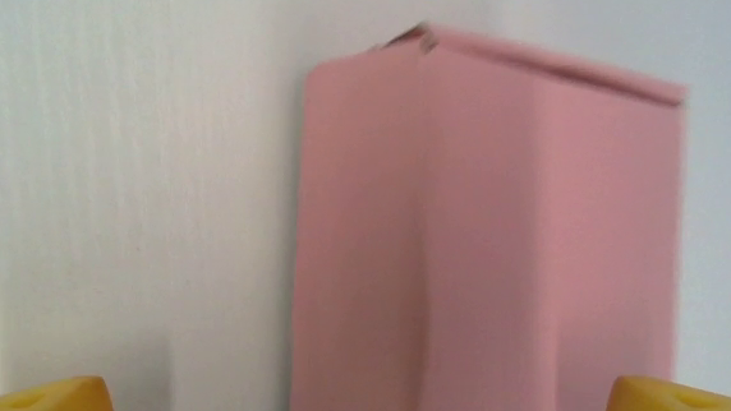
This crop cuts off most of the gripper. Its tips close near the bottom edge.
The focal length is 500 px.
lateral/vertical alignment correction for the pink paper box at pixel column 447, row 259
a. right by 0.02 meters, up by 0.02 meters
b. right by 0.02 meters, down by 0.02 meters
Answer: a
